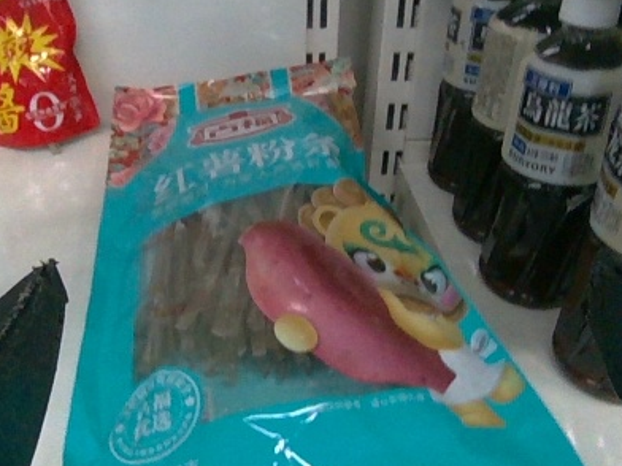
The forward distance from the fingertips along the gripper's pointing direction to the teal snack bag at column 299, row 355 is 12 cm.
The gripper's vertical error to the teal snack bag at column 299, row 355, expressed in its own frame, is 15 cm down.
